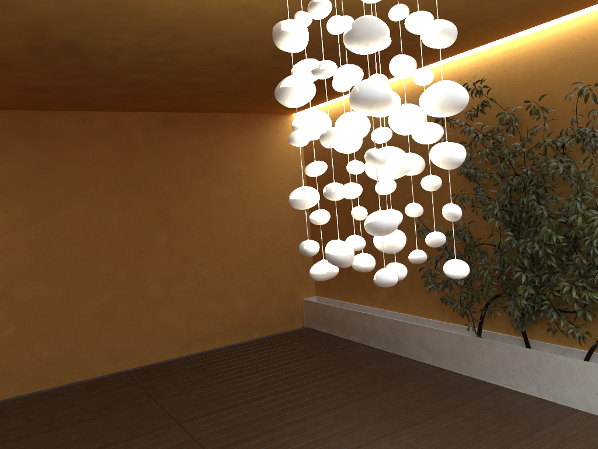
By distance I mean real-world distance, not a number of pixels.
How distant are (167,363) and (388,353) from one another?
2573mm

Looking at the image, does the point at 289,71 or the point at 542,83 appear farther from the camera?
the point at 289,71

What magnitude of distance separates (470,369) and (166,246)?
3.70 metres

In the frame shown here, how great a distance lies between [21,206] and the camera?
5488 mm

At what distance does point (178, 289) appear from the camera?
6.38 metres

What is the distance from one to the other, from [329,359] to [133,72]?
355cm

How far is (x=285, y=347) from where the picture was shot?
6.35m

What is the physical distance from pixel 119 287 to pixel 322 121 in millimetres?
4709

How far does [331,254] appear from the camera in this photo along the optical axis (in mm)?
1670

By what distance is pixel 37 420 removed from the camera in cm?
473

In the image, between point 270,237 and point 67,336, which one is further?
point 270,237

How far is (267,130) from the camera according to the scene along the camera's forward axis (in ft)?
23.1

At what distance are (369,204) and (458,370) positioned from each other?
2.18 meters

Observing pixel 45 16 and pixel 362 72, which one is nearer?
pixel 362 72

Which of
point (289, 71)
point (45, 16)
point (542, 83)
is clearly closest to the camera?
point (45, 16)

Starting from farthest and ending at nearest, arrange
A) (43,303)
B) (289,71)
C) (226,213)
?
(226,213) → (43,303) → (289,71)

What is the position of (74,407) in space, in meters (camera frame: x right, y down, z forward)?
(-2.15, 1.75, 4.95)

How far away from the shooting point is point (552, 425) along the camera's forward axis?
375cm

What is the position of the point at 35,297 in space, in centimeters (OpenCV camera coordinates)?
(-283, 78, 555)

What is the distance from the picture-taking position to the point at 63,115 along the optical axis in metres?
5.71

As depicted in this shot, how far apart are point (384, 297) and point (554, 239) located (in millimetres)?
2683

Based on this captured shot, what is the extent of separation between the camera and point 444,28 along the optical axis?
5.39 ft

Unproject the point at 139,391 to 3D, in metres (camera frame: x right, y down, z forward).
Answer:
(-1.61, 1.69, 5.23)
